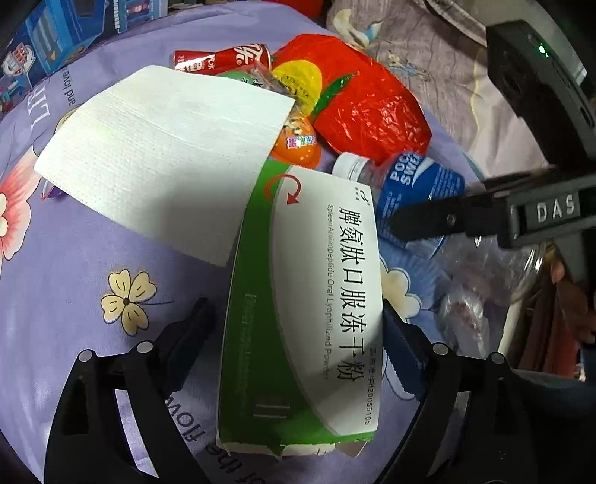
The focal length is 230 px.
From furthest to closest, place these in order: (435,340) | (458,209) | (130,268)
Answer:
(435,340)
(130,268)
(458,209)

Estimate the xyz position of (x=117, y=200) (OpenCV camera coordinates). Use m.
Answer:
(-0.116, -0.027, 0.118)

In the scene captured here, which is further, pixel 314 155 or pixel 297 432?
pixel 314 155

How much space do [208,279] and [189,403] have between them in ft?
0.237

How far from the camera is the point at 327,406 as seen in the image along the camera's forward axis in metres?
0.075

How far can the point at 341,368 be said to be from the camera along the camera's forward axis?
0.083 m

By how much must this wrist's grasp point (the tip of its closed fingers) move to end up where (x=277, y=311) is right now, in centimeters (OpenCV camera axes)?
(-0.6, -0.6, -4.0)

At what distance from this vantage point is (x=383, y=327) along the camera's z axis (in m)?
0.095

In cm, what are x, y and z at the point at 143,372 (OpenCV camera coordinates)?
(-4.8, 4.2, 5.3)

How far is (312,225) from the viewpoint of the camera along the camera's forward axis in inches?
4.36

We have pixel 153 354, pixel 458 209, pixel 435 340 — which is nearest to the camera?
pixel 153 354

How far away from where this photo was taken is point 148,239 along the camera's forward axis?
0.394 ft

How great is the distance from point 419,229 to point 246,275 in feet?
0.296

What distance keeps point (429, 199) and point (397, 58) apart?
23.21 inches

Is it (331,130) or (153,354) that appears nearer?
(153,354)

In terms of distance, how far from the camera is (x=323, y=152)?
177 mm

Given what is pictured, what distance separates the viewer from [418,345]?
70 mm

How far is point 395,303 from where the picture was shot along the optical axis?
142 millimetres

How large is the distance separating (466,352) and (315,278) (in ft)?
0.414

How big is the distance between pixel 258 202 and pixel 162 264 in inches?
2.63

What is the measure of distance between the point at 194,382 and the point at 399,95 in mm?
240

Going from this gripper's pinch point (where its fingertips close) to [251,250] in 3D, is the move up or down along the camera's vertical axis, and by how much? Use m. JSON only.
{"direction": "up", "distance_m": 0.031}

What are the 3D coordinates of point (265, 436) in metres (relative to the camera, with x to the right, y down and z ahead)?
(-0.011, 0.077, 0.066)

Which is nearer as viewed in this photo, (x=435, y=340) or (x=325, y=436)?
(x=325, y=436)

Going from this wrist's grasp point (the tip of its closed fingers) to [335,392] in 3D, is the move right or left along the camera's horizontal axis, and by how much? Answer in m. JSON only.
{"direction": "right", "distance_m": 0.018}

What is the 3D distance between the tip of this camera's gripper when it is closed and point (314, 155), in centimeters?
10.7

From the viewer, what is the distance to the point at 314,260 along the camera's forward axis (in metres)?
0.103
